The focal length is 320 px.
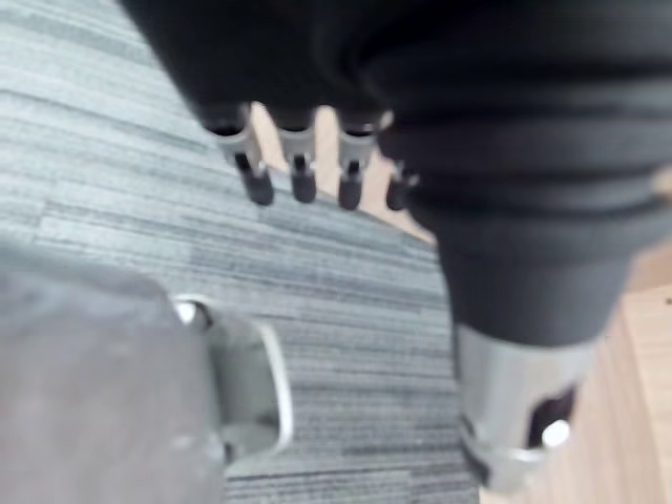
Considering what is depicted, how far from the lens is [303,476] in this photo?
37.4 centimetres

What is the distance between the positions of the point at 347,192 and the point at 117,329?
0.108 metres

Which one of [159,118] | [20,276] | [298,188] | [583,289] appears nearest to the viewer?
[583,289]

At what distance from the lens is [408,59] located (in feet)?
0.144

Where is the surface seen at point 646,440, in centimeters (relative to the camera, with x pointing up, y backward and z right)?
(-30.4, -52.8, 50.9)

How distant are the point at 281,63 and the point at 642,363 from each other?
76.4cm

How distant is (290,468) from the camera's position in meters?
0.370

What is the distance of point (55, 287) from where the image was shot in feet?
0.303

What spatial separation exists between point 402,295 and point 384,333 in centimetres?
6.9

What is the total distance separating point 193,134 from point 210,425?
0.444 metres

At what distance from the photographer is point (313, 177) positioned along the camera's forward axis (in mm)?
168

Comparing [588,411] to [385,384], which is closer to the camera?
[385,384]

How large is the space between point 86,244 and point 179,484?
0.369m

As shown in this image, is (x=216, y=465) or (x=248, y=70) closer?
(x=248, y=70)

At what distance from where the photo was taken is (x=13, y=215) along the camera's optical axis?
334 millimetres

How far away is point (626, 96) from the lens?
35 mm

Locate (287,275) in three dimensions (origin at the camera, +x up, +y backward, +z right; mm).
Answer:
(-21, -434, -79)

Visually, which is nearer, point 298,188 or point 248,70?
point 248,70

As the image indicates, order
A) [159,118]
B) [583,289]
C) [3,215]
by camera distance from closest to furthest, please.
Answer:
1. [583,289]
2. [3,215]
3. [159,118]

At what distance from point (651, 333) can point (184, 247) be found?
0.765 m

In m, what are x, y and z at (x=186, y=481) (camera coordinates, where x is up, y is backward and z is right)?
(-0.061, -0.087, -0.044)

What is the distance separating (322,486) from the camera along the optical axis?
1.243 ft

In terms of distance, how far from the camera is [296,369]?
15.94 inches
